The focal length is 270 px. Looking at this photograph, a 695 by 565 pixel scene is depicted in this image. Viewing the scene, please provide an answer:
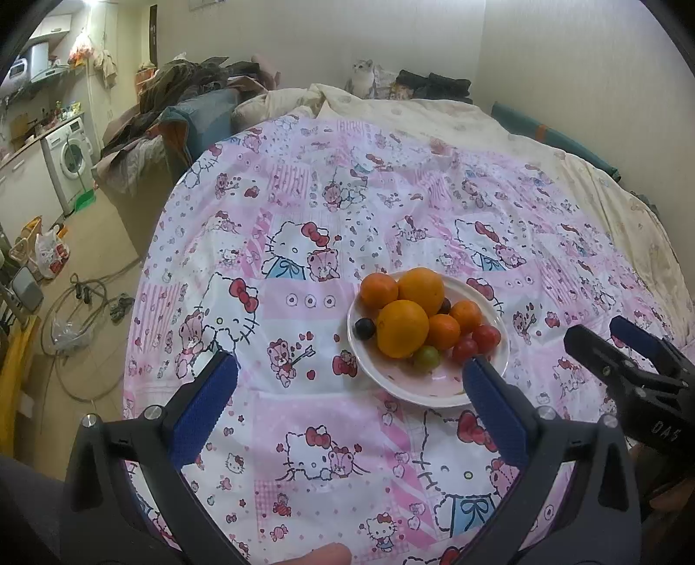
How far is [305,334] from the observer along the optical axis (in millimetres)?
287

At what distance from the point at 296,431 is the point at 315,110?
964 millimetres

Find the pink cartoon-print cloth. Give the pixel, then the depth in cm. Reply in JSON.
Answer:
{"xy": [330, 244], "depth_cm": 39.4}

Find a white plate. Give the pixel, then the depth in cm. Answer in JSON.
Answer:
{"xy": [439, 398], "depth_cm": 23.3}

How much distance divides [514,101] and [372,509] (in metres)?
1.79

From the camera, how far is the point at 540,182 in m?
0.68

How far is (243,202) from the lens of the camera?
1.408 ft

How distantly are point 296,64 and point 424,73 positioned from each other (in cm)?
79.2

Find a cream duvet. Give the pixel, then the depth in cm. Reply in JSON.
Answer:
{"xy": [435, 113], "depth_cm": 108.6}

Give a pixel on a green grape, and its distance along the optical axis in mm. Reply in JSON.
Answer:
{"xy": [427, 357], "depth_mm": 267}

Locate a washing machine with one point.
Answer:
[72,159]

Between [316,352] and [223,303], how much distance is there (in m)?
0.12

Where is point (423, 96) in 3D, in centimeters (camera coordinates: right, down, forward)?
(41.3, -101.6, 120.0)

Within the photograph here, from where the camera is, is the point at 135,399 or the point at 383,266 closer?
the point at 135,399

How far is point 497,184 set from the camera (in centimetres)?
60.5

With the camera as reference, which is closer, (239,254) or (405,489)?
(405,489)

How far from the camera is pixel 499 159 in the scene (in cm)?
78.6

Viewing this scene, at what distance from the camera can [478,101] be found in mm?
1310

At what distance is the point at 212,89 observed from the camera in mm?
583

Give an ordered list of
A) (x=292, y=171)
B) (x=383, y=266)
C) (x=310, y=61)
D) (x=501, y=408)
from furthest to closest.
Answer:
(x=310, y=61)
(x=292, y=171)
(x=383, y=266)
(x=501, y=408)

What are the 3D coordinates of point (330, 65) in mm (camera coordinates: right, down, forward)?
(-103, -1164, 1115)

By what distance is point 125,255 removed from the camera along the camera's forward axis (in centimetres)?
97.4

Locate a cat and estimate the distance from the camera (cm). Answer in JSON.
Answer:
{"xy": [363, 76], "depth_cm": 108.1}
